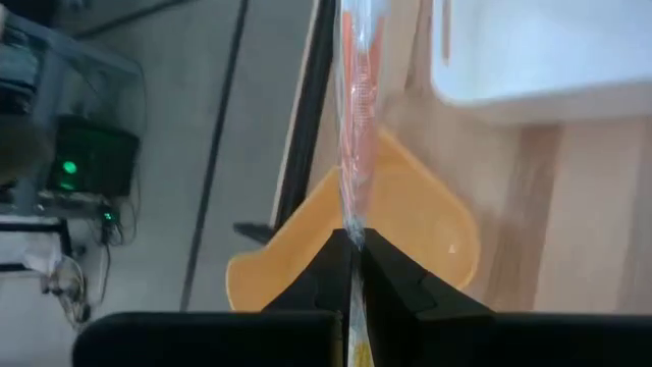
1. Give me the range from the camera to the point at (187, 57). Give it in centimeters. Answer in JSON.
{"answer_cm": 230.2}
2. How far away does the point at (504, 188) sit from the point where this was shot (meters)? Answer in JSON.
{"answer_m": 0.252}
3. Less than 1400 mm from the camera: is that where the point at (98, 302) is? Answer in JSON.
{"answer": false}
